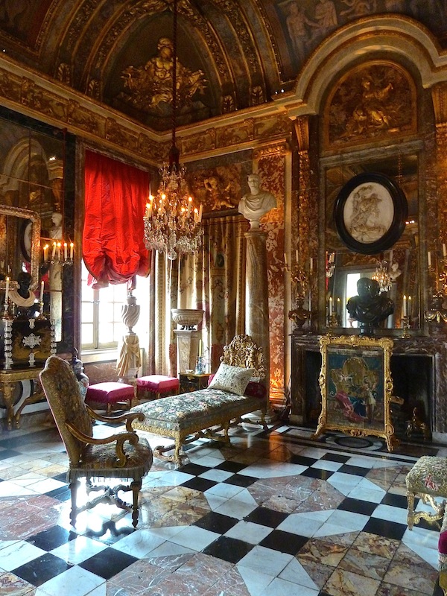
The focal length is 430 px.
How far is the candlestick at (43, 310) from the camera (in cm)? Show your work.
Edges: (44, 298), (42, 318)
Real span ~ 31.4 cm
Span in the image = sqrt((44 - 42)**2 + (318 - 298)**2) = 20 px
Depth = focal length * real span / span in the image = 430 * 31.4 / 20 = 675.1 cm
